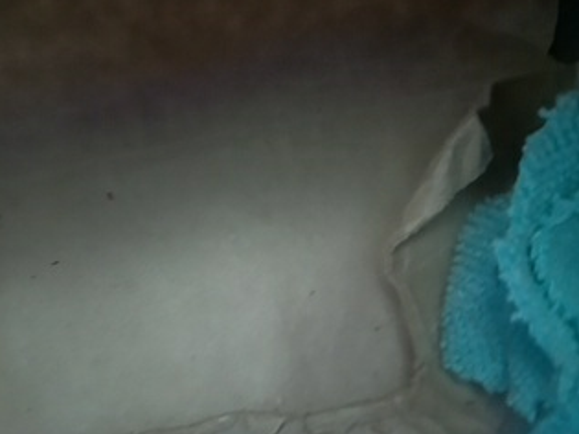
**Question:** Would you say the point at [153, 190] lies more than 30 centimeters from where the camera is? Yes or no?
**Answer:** no

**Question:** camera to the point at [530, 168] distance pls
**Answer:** It's about 9.6 centimeters away.

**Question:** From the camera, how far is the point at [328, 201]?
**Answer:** Approximately 13.7 centimeters.

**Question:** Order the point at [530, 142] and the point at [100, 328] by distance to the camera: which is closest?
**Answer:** The point at [530, 142] is in front.

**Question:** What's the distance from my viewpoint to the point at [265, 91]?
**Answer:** Roughly 13.8 centimeters from the viewpoint.

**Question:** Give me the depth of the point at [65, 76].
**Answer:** I'd estimate 12.7 centimeters.

